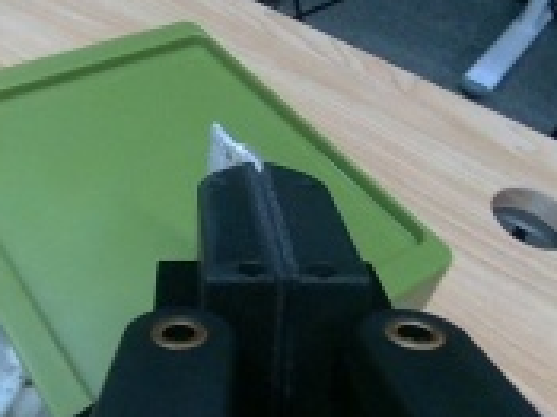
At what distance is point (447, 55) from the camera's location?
1.75 metres

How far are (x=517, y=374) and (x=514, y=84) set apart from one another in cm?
147.2

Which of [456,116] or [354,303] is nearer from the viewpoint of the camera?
[354,303]

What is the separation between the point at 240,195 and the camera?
0.353 feet

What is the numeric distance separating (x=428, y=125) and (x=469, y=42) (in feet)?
4.78

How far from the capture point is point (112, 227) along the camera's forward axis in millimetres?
189

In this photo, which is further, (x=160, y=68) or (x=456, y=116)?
(x=456, y=116)

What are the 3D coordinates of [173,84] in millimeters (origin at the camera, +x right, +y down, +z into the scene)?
(-37, -44, 241)

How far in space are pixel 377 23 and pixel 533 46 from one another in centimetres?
40.0

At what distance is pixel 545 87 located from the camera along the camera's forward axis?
1.71 m

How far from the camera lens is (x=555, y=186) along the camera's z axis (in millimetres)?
450

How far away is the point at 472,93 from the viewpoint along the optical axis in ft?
5.42

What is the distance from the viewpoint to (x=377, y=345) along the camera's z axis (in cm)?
7.4

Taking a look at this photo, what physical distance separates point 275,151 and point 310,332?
0.15 metres

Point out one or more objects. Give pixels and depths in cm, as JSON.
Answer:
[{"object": "green lid", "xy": [151, 154], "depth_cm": 21.5}]

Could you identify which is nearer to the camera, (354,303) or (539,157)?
(354,303)

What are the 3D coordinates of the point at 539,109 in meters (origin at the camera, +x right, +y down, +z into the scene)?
(0.578, -0.223, 1.638)

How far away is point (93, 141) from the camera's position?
21.3 centimetres
